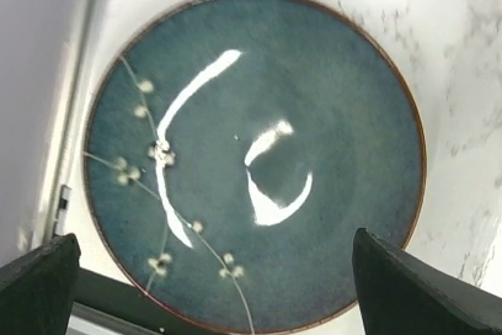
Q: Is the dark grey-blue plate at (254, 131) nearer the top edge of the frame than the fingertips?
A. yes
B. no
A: A
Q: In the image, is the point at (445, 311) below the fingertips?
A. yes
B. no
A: A
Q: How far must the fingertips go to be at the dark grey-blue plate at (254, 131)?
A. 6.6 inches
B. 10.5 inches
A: A
